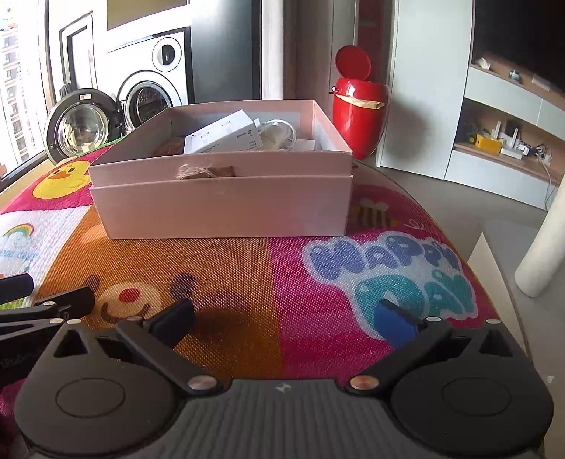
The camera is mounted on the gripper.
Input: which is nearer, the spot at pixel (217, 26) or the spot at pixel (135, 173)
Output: the spot at pixel (135, 173)
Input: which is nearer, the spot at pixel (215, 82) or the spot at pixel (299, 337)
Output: the spot at pixel (299, 337)
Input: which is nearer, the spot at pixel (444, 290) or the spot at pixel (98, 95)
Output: the spot at pixel (444, 290)
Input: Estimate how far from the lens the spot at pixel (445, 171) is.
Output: 1484 mm
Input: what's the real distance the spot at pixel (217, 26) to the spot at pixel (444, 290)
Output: 1309 mm
